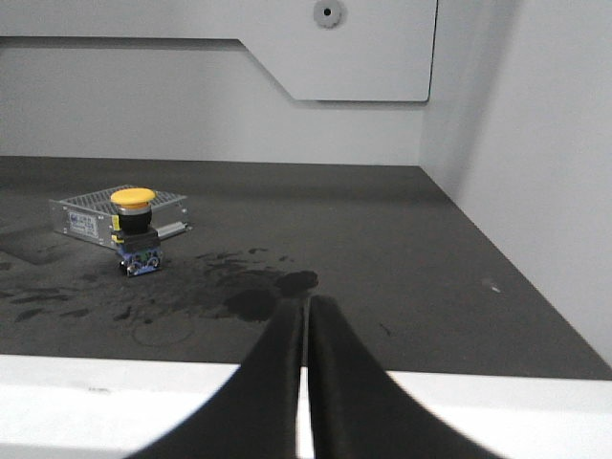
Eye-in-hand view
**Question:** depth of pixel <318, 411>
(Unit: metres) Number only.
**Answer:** 0.090

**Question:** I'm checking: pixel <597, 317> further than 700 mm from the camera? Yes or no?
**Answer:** no

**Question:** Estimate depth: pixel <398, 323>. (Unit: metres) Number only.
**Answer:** 0.371

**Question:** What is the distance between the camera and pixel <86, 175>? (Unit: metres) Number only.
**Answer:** 0.854

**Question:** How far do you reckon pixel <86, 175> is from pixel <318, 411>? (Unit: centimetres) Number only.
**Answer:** 86.7

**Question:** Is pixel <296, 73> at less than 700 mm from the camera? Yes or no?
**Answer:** no

